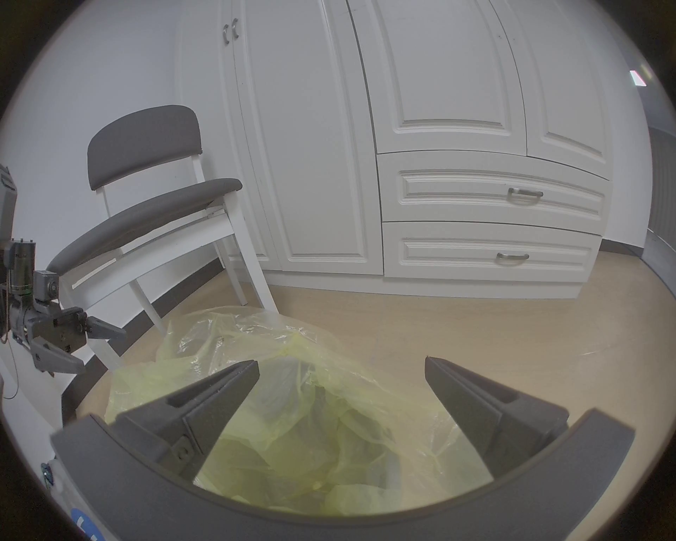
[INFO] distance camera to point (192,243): 244mm
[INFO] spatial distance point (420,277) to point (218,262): 1127mm
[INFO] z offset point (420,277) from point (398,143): 162mm
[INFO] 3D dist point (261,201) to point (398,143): 474mm
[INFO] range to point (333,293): 690mm
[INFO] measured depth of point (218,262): 1026mm
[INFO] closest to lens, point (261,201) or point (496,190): point (496,190)
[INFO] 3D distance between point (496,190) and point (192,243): 664mm
